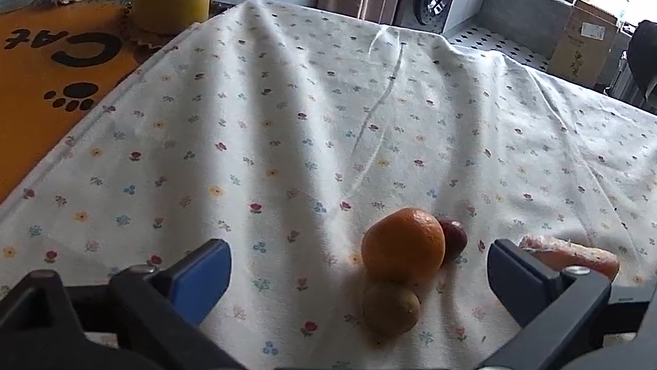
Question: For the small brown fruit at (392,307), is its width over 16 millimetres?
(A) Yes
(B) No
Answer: A

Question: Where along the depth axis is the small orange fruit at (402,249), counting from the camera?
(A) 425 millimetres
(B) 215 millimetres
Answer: B

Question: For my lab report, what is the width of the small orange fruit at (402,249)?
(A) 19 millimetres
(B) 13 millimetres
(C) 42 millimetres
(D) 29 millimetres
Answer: C

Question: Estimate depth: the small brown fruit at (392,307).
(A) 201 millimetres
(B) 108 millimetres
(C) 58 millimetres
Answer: A

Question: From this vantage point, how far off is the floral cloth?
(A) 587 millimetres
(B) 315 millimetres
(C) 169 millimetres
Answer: B

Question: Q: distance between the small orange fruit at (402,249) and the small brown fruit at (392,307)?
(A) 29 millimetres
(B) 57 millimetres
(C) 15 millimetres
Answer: A

